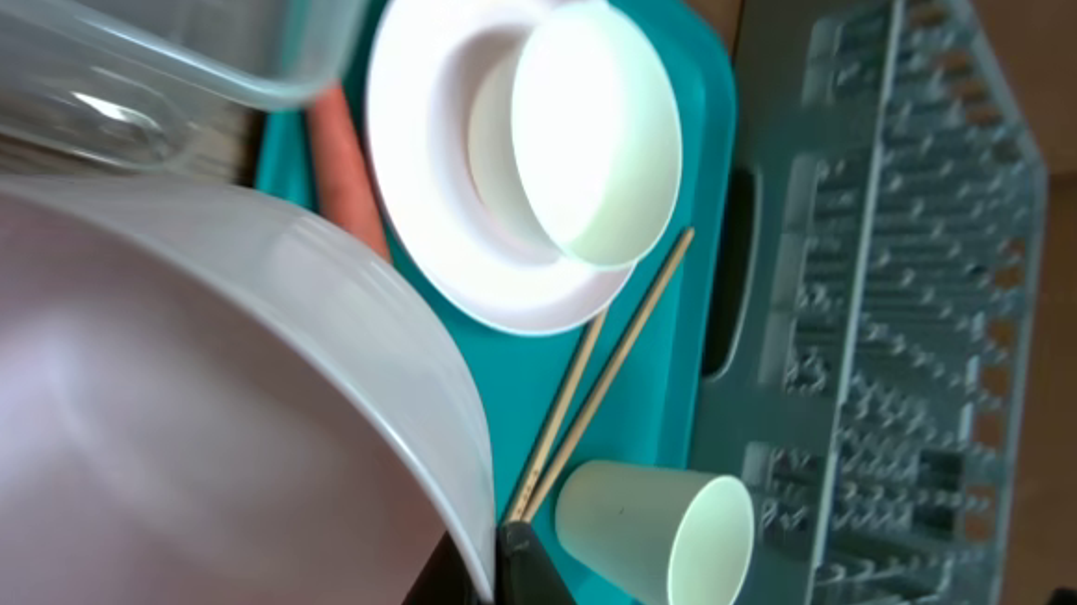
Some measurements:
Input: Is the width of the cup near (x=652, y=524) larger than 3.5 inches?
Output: no
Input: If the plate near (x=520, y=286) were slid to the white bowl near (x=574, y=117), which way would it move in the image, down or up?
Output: up
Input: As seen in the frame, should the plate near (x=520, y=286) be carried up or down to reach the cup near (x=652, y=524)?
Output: down
